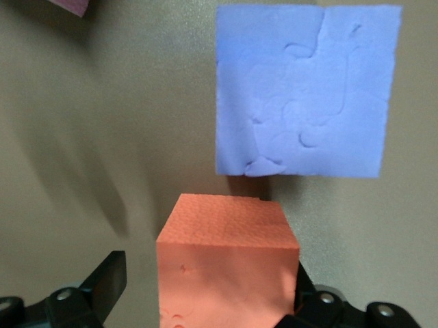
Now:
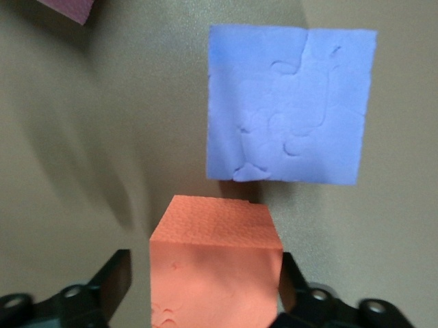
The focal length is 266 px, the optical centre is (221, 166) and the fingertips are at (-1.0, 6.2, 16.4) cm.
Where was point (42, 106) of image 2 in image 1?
[40, 104]
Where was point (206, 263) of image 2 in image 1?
[217, 265]
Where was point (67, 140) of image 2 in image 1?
[66, 139]
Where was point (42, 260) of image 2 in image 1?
[41, 266]
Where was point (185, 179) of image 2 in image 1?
[191, 176]
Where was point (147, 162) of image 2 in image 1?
[151, 159]
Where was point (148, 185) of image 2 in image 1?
[153, 184]
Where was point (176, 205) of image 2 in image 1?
[184, 204]
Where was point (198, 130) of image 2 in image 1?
[205, 125]
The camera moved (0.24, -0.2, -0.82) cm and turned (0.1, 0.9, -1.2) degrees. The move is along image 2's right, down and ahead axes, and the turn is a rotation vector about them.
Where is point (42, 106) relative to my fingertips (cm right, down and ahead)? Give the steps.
In image 1: (40, 104)
Lens distortion: small
With the camera's turn undone = (40, 104) rotated by (-0.1, -0.9, 1.2) degrees = (35, 100)
Disparity in x = 35 - 42 = -7 px, too small to triangulate
Estimated depth ≈ 16.1 cm
Right of the camera = (x - centre x) * depth / focal length = (42 - 221) * 16.1 / 266 = -10.8 cm
Down from the camera = (y - centre y) * depth / focal length = (106 - 166) * 16.1 / 266 = -3.6 cm
Offset = (right, down, depth) - fingertips = (-10.8, -3.6, 16.1) - (-1.0, 6.2, 16.4) = (-9.8, -9.8, -0.3) cm
Between the fingers? no
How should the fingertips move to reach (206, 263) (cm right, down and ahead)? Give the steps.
In image 1: (217, 265)
Lens distortion: small
With the camera's turn undone = (217, 265) rotated by (-0.1, -0.9, 1.2) degrees = (211, 265)
Disparity in x = 211 - 206 = 5 px, too small to triangulate
Estimated depth ≈ 11.7 cm
Right of the camera = (x - centre x) * depth / focal length = (206 - 221) * 11.7 / 266 = -0.7 cm
Down from the camera = (y - centre y) * depth / focal length = (263 - 166) * 11.7 / 266 = 4.3 cm
Offset = (right, down, depth) - fingertips = (-0.7, 4.3, 11.7) - (-1.0, 6.2, 16.4) = (0.3, -1.9, -4.7) cm
Between the fingers? no
